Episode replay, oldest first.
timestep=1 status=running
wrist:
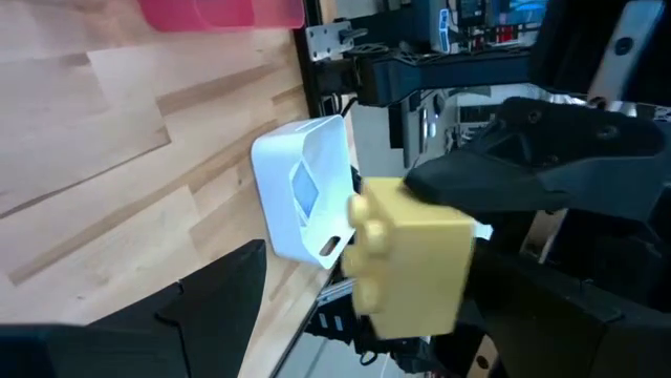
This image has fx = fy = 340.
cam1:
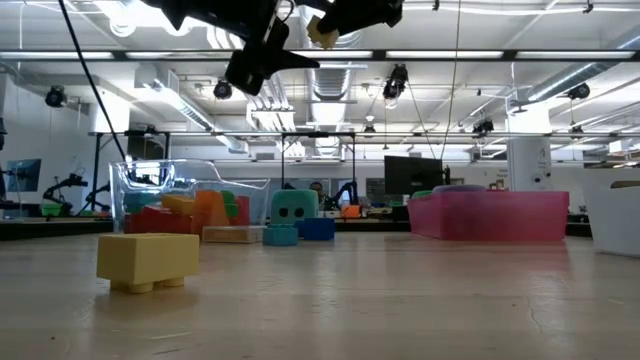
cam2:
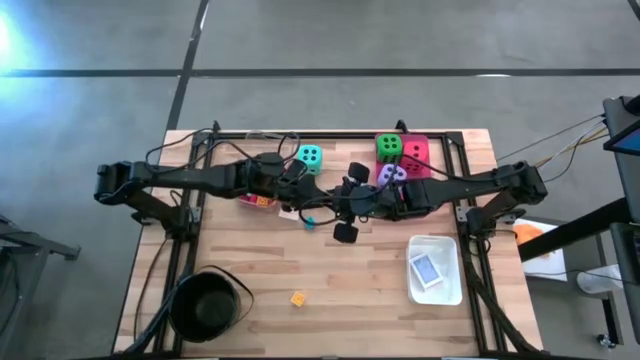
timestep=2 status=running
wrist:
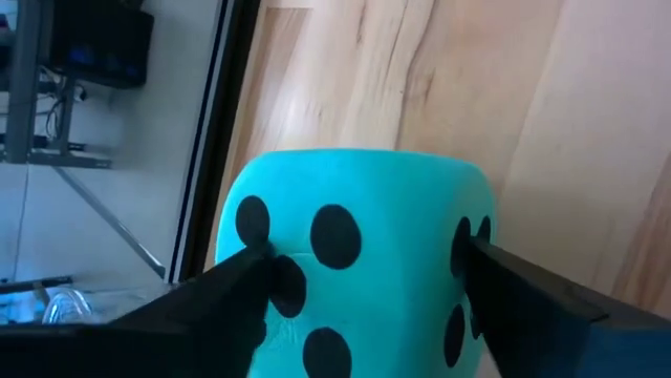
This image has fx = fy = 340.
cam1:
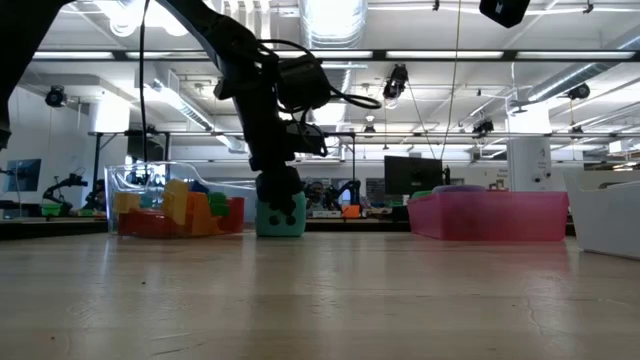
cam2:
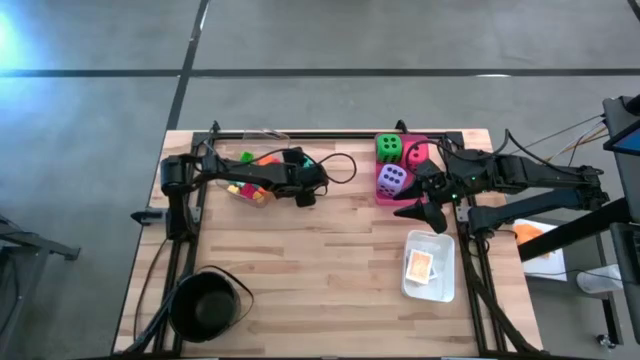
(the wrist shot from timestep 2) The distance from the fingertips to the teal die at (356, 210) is 1.3 in.
